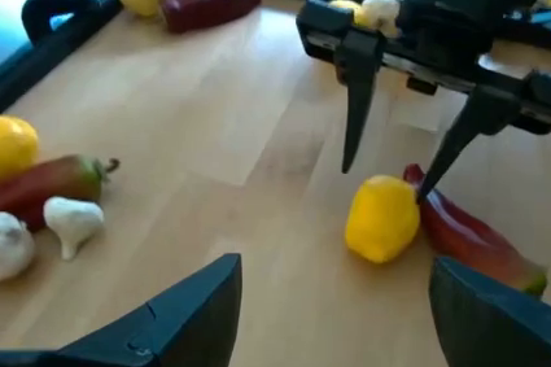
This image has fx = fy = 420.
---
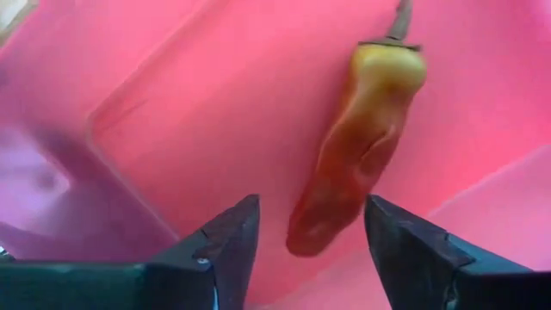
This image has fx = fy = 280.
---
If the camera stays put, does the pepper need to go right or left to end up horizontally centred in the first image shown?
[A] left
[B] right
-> B
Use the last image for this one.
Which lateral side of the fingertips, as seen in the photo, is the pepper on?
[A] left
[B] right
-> B
